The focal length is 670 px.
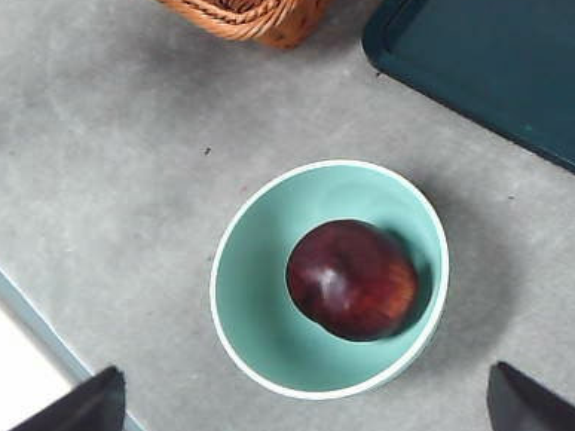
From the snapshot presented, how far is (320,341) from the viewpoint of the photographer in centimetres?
35.0

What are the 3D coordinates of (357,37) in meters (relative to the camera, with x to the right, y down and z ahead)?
(0.045, -0.115, 0.434)

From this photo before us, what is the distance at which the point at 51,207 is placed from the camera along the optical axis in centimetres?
47.7

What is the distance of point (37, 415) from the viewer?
0.102 meters

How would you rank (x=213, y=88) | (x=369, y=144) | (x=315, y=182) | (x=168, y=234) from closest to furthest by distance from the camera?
(x=315, y=182) → (x=369, y=144) → (x=168, y=234) → (x=213, y=88)

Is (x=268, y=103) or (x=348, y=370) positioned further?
(x=268, y=103)

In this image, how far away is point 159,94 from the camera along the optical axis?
48.1cm

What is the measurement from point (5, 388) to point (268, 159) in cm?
22.1

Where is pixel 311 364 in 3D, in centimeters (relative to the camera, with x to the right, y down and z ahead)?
(1.2, 7.4, 32.9)

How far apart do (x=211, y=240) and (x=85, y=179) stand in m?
0.119

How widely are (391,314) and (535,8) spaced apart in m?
0.206

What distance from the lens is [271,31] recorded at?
419 mm

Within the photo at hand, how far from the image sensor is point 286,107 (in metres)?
0.434

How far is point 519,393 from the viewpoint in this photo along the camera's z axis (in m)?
0.106

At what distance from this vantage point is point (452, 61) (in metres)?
0.396

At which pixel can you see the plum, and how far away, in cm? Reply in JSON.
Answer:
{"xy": [351, 278], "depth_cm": 31.0}

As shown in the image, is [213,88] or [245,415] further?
[213,88]

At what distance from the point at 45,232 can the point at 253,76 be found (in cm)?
18.0
